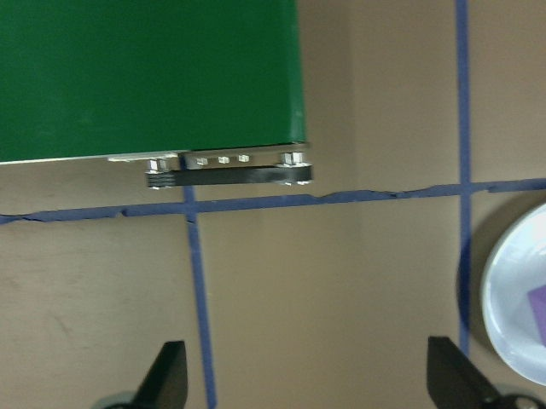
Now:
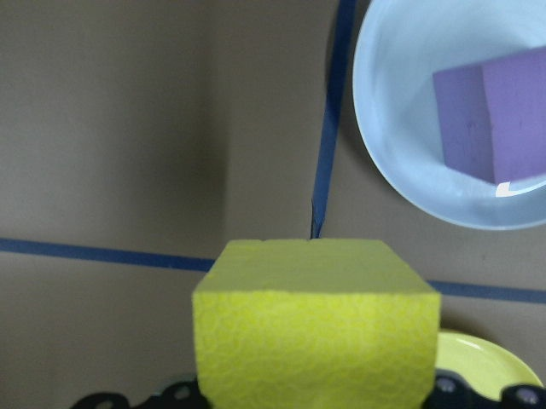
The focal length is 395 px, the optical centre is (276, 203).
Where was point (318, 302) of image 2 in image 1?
out of view
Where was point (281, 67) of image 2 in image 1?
[435, 302]
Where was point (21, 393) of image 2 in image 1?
out of view
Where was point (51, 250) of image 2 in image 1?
out of view
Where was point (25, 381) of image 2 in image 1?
out of view
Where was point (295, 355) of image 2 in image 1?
out of view
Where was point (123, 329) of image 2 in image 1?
out of view
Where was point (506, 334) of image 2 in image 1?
out of view
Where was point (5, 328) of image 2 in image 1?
out of view
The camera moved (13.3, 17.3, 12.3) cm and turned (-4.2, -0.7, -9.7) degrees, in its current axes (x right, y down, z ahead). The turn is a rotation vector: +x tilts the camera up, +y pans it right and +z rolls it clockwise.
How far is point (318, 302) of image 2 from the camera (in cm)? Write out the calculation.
Same point in image 1: out of view, so can't triangulate
Depth ≈ 10.7 cm
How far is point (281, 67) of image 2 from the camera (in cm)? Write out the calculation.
Same point in image 1: (435, 302)
Lens distortion: small
Without the rotation = (435, 302) rotated by (4.2, 0.7, 9.7) degrees = (421, 298)
Parallax in y = 298 − 67 = 231 px
Pixels from centre = 298 − 203 = 95 px
Depth = (focal length × move down − pixels from centre × move ahead) ÷ parallax = (395 × 17.3 − 95 × 12.3) ÷ 231 = (6833.5 − 1168.5) ÷ 231 = 5665 ÷ 231 = 24.5 cm
